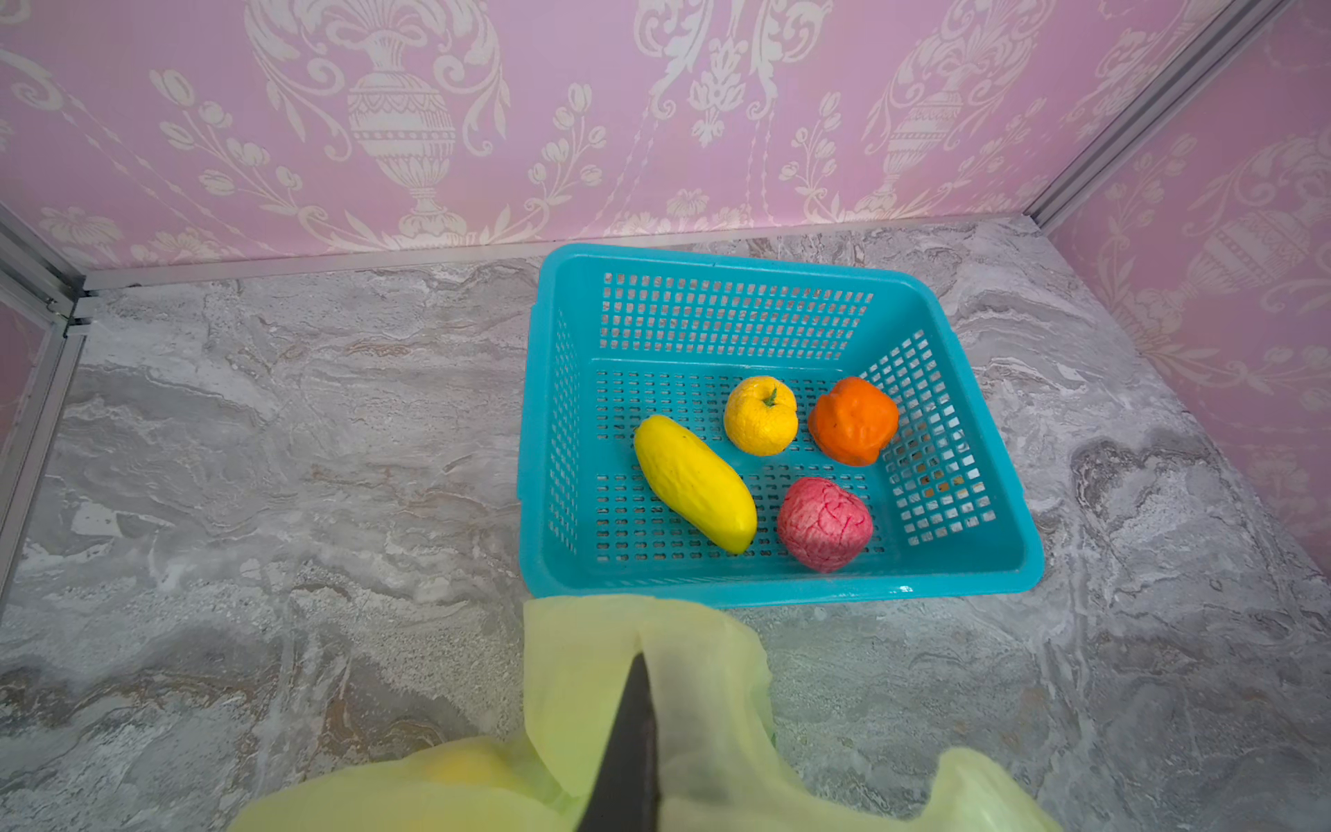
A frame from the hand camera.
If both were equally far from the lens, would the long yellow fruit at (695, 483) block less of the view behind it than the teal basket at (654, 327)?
Yes.
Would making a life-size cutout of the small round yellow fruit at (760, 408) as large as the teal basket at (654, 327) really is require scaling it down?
No.
